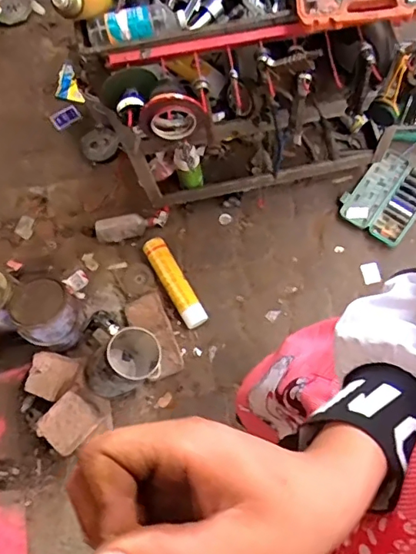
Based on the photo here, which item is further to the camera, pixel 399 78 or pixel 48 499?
pixel 48 499

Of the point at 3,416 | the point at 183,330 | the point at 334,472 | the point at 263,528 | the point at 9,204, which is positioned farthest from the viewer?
the point at 9,204

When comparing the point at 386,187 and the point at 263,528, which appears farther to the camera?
the point at 386,187

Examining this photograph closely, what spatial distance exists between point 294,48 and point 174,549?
0.856 m

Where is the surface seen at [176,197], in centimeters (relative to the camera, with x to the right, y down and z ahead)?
(-8.9, -23.1, 150.9)

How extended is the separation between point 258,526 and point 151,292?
52.24 inches

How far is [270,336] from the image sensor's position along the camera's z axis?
58.24 inches

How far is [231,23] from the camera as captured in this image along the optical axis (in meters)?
0.888

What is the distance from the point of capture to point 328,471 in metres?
0.236

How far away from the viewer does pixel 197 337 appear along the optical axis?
149.3 centimetres

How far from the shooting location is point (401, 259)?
1490 millimetres

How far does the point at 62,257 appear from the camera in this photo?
1.606 m

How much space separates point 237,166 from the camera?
1478mm

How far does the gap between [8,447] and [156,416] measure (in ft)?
1.242

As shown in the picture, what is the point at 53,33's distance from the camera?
1.774 meters

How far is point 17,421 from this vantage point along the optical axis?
140.2cm

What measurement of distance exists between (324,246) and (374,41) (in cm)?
65.7

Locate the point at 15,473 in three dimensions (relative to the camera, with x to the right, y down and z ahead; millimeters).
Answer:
(-502, 519, 1419)

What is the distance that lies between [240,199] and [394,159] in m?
0.506

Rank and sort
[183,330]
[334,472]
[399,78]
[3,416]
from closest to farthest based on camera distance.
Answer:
[334,472]
[399,78]
[3,416]
[183,330]

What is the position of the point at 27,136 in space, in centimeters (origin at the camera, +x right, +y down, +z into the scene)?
(-58.3, -45.9, 172.9)

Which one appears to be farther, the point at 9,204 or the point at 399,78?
the point at 9,204

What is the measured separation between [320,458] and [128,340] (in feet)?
4.064
